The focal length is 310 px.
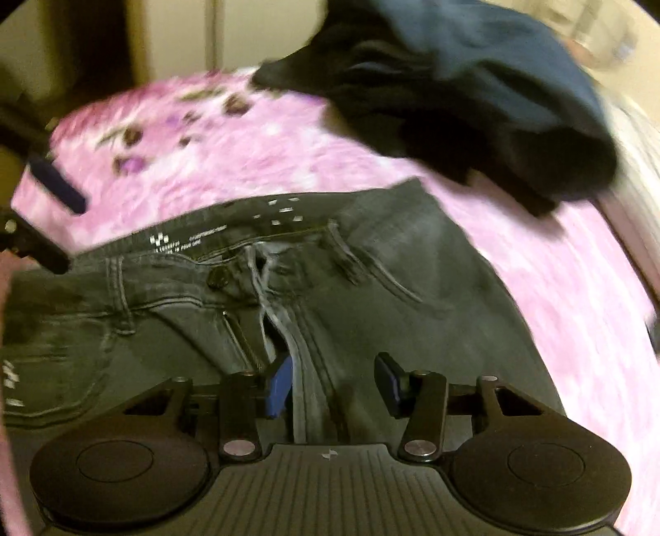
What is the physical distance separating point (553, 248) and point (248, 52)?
1374mm

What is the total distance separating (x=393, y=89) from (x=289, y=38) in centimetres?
114.4

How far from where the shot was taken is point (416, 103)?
0.951 ft

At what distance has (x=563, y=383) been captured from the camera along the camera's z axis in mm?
176

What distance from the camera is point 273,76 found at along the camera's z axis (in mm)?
352

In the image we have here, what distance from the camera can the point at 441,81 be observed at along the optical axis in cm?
27.3

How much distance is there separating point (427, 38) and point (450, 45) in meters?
0.029

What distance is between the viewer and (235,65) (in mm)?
1039

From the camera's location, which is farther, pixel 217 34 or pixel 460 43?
pixel 217 34

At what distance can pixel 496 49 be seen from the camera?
220 millimetres

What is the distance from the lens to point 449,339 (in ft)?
0.517

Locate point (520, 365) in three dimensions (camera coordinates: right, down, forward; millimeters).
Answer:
(109, 47, 151)

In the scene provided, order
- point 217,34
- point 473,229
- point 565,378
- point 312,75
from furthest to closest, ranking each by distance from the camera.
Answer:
point 217,34 > point 312,75 > point 473,229 > point 565,378

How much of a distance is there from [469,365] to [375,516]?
0.128 meters

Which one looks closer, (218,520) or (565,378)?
(218,520)

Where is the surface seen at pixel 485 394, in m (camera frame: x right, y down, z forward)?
(0.042, 0.030, 0.074)

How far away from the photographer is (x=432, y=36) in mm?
250

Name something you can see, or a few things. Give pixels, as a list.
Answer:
- dark jeans (413, 289)
